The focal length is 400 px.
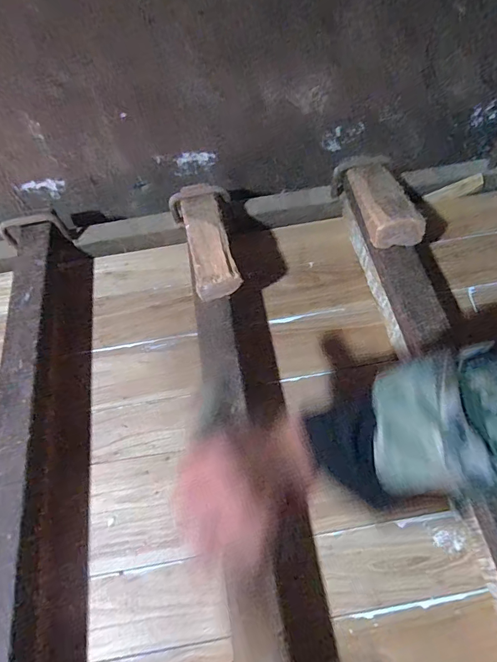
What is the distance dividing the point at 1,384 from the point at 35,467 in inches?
5.28

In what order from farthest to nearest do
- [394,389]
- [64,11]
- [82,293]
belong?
[82,293], [64,11], [394,389]

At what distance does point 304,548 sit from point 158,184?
2.379 ft

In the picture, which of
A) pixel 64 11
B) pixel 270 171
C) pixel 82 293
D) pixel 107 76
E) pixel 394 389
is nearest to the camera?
pixel 394 389

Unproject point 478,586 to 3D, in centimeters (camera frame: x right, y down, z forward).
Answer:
(29.1, 32.4, 51.0)

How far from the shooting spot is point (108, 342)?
713 mm

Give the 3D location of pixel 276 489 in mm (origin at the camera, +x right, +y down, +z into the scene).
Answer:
(21, 121, 309)

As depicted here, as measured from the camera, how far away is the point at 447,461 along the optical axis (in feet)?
0.928

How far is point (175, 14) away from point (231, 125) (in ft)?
0.683

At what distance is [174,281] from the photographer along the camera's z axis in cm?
76.6

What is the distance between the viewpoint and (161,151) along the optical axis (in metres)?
0.792

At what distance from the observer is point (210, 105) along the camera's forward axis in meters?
0.731

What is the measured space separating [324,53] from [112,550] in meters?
0.849

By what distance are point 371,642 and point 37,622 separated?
401 millimetres

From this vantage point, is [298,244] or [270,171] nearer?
[298,244]

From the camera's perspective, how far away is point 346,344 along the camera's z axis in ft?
2.263

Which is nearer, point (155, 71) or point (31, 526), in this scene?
point (31, 526)

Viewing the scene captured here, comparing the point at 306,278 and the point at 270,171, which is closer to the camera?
the point at 306,278

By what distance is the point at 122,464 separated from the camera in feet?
1.988

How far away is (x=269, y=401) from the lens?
25.05 inches

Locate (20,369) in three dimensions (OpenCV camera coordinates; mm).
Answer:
(-337, 57, 597)

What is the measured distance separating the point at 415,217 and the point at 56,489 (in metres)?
0.659

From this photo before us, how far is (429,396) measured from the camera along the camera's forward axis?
0.965 ft
